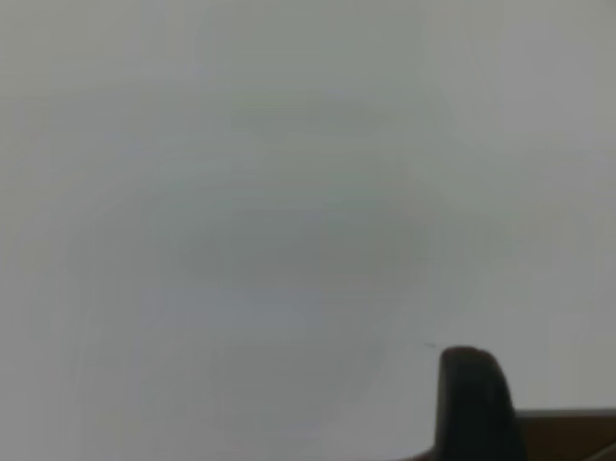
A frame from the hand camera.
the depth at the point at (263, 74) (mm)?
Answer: 553mm.
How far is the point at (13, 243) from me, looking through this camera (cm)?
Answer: 50.7cm.
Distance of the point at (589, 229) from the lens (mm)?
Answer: 509mm.
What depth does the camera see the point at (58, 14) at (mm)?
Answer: 572mm.
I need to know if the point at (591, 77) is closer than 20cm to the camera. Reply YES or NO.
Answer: NO.
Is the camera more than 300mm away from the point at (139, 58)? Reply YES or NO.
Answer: YES.
